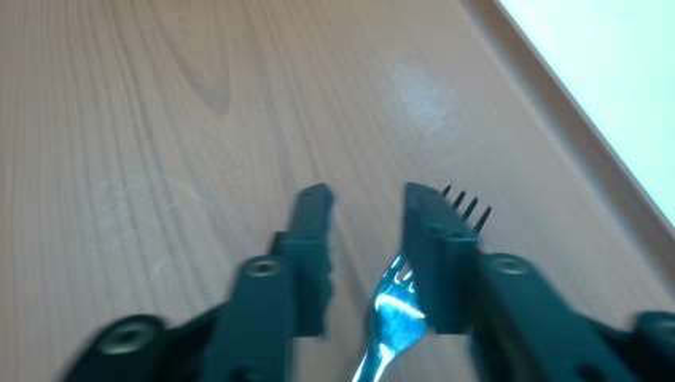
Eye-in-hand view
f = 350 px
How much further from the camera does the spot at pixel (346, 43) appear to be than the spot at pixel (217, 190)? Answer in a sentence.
The spot at pixel (346, 43) is 0.029m farther back.

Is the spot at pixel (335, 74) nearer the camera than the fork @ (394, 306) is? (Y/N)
N

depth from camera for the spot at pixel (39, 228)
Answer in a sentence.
It's about 0.146m away.

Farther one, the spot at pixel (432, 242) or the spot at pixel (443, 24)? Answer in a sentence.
The spot at pixel (443, 24) is the more distant one.

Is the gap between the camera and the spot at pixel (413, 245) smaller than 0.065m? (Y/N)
N

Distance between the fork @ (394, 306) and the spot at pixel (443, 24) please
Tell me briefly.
About 0.149m.

